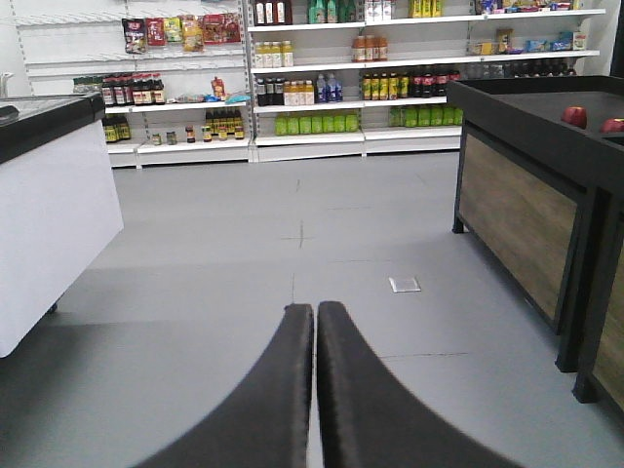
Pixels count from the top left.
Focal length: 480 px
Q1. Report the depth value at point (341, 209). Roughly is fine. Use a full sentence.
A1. Measured from the camera, point (341, 209) is 2.9 metres away.

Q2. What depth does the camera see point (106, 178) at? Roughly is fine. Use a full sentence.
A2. The camera sees point (106, 178) at a depth of 1.8 metres.

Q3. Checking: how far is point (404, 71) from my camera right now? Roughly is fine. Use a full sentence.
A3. Measured from the camera, point (404, 71) is 4.1 metres away.

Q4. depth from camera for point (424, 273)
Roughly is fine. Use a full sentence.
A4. From the viewpoint of this photo, point (424, 273) is 2.1 metres away.

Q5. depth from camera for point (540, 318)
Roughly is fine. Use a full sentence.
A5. From where the picture was taken, point (540, 318) is about 1.8 metres away.

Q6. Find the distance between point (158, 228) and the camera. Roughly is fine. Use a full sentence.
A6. Relative to the camera, point (158, 228) sits at a depth of 2.8 metres.

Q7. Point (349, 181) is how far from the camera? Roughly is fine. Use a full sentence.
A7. Seen from the camera, point (349, 181) lies at a depth of 3.4 metres.

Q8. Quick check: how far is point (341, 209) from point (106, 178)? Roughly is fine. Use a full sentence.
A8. The actual distance between point (341, 209) and point (106, 178) is close to 1.5 metres.

